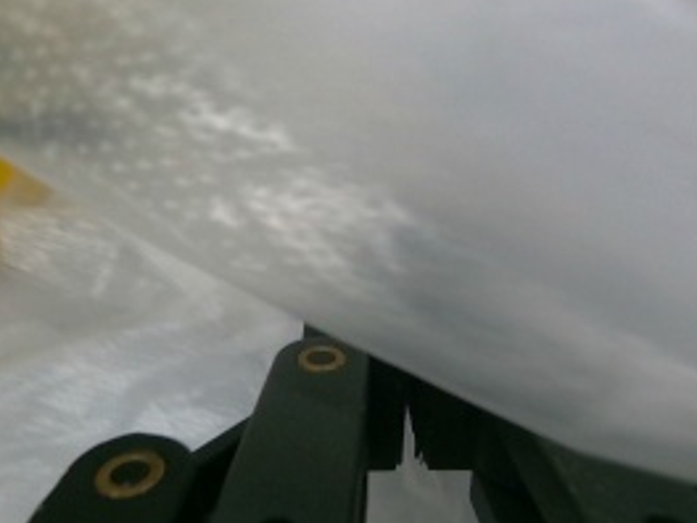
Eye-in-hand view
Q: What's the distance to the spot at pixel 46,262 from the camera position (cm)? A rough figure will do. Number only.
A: 11
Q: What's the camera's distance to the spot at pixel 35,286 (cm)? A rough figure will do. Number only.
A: 12
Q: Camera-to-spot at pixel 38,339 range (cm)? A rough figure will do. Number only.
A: 11
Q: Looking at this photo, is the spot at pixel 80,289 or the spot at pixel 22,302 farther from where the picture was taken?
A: spot at pixel 22,302
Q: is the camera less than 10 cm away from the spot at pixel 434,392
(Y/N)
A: Y.
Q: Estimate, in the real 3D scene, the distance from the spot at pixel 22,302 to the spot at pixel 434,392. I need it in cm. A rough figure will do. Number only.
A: 9
